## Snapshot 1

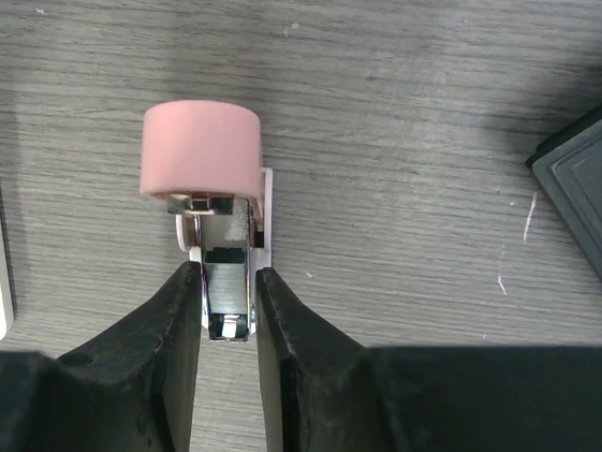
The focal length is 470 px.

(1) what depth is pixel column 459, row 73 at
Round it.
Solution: Approximately 14 cm.
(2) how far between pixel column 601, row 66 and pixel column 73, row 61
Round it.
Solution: Approximately 15 cm.
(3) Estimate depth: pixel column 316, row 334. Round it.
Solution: Approximately 9 cm.
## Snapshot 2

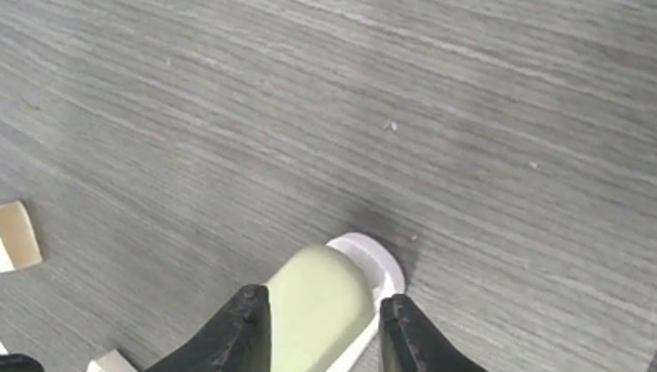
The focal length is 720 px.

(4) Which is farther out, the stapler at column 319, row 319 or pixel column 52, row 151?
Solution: Pixel column 52, row 151.
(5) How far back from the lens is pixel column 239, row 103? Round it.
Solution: Approximately 25 cm.
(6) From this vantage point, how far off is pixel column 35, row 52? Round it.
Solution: Approximately 31 cm.
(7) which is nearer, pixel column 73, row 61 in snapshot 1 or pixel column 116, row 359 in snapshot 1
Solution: Pixel column 116, row 359 in snapshot 1.
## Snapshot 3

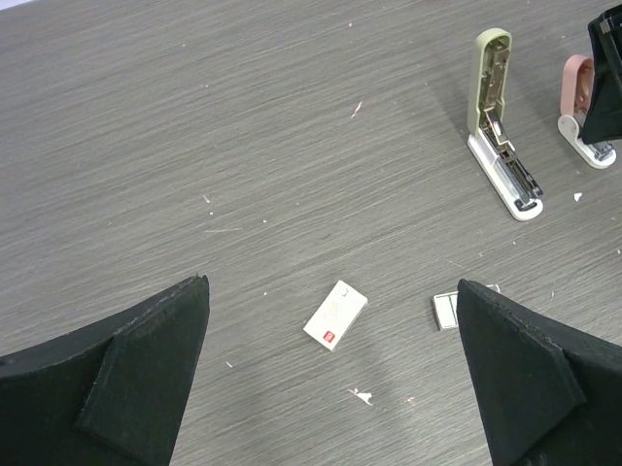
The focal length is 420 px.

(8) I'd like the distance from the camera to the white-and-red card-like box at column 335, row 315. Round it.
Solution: Approximately 36 cm.
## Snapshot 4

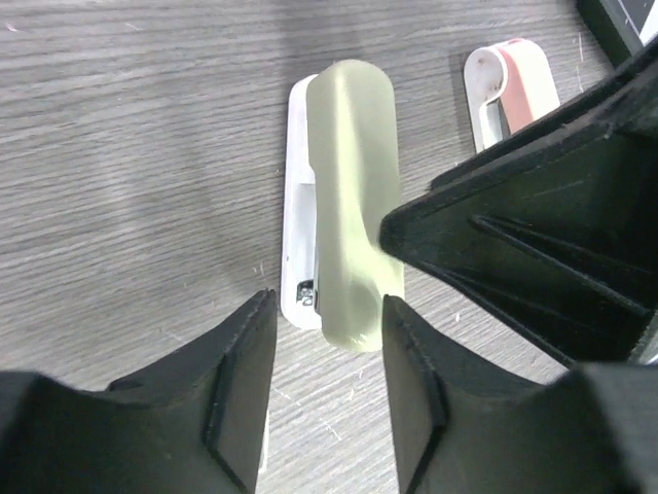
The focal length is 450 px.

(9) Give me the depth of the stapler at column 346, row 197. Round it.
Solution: Approximately 15 cm.
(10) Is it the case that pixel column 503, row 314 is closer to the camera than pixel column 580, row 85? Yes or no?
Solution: Yes.
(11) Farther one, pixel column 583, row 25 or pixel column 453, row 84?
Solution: Pixel column 583, row 25.
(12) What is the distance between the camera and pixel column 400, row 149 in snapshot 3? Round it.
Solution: Approximately 43 cm.
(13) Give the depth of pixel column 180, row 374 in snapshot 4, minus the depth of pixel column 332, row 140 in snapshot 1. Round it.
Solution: -7 cm.
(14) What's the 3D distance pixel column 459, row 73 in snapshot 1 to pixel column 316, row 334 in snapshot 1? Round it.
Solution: Approximately 9 cm.
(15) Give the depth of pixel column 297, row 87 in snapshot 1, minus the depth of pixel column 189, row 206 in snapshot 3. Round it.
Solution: -30 cm.
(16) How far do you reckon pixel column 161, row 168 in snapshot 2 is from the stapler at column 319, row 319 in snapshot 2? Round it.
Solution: Approximately 11 cm.
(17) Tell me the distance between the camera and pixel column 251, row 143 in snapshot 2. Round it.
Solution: Approximately 25 cm.
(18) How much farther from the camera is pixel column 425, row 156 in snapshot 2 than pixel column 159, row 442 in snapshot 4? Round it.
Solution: 16 cm.
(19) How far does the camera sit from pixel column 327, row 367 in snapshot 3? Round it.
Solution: Approximately 36 cm.
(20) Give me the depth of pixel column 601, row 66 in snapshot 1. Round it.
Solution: Approximately 14 cm.
